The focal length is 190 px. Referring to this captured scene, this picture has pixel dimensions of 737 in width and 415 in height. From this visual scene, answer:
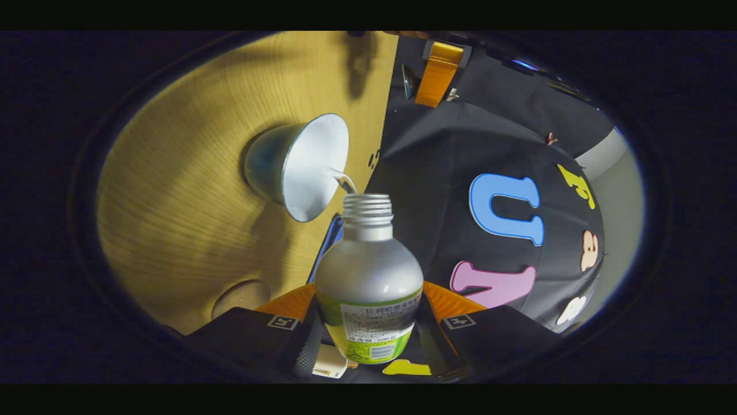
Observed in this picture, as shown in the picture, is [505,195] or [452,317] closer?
[452,317]

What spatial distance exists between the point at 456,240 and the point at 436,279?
5.55 inches

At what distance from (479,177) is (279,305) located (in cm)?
59.6

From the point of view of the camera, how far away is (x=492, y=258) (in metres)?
0.447

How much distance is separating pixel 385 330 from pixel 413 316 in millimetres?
20

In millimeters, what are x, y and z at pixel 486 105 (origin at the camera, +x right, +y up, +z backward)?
(417, 437, -442)

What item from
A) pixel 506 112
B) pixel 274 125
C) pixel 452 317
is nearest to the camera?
pixel 452 317

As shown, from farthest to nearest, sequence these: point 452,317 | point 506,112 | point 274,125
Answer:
point 506,112 → point 274,125 → point 452,317

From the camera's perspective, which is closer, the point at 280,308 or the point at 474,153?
the point at 280,308

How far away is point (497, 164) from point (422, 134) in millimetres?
280

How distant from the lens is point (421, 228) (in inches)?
21.03

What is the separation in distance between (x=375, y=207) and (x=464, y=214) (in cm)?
50.5

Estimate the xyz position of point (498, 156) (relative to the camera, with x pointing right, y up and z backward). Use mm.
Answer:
(429, 212, -470)

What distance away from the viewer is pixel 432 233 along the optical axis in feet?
1.714

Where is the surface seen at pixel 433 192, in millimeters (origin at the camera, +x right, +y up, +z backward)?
(196, 70, -538)

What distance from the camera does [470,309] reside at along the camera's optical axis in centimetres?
7.5

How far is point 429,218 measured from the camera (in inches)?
20.96

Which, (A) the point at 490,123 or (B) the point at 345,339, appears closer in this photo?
(B) the point at 345,339

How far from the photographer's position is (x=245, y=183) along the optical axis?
0.089m

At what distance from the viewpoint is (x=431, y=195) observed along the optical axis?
53.9 centimetres

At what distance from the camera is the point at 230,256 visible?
8.9 centimetres

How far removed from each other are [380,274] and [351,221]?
0.031m

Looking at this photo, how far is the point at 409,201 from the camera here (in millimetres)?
556
